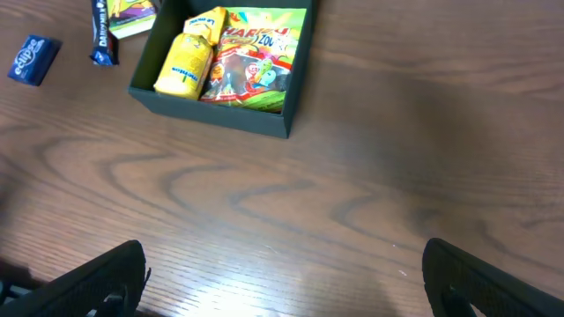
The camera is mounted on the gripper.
Question: Check whether the container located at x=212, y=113 sits less than 10 cm away from the jaw tips.
1: No
2: Yes
Answer: 1

